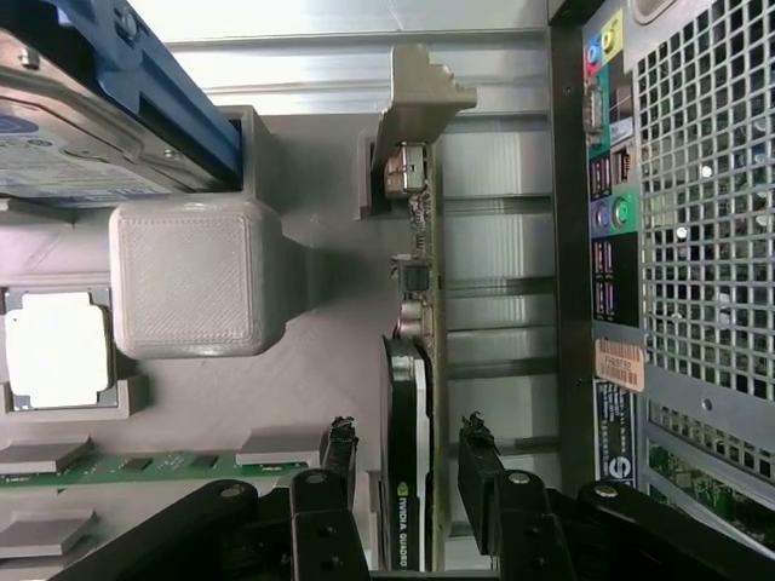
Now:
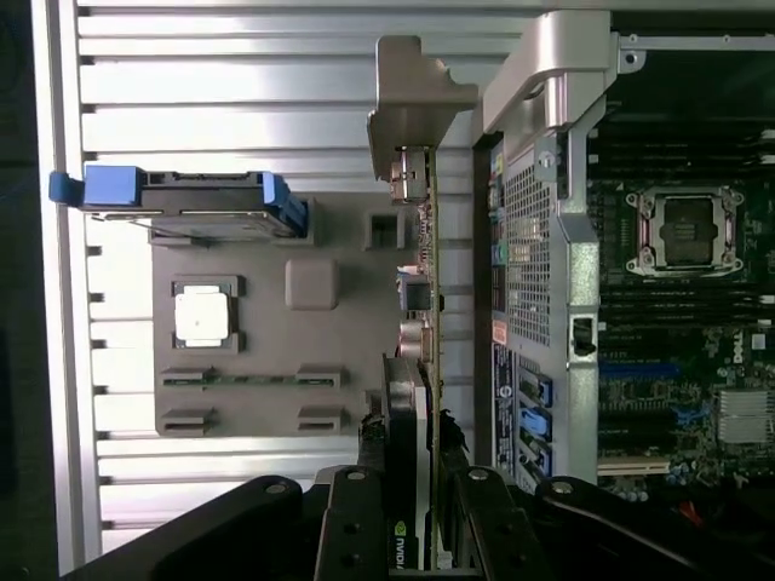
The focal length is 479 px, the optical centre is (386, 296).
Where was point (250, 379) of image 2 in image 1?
[153, 464]
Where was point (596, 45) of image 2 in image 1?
out of view
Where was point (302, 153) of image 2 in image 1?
[240, 50]
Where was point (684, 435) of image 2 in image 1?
out of view
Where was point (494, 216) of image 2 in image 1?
[599, 143]
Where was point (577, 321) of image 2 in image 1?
out of view
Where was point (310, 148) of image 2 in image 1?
[255, 40]
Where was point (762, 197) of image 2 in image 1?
out of view
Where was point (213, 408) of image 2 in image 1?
[94, 514]
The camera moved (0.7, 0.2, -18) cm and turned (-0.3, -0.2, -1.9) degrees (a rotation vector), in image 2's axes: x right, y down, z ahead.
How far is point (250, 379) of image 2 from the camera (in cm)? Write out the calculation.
In image 1: (153, 464)
Lens distortion: small
Corrected for the turn = (153, 464) rotated by (0.3, 0.2, 1.9) degrees = (150, 453)
Shift in x = 150 - 250 = -100 px
Pixels from centre = 150 - 386 = -236 px
Depth = (focal length * move right - pixels from centre * move ahead) / shift = (479 * 0.7 - (-236) * (-18)) / (-100) = (335.3 - 4248) / (-100) = -3912.7 / (-100) = 39.1 cm
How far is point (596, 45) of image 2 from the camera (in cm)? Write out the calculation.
In image 1: out of view, so can't triangulate
Depth: about 24.1 cm
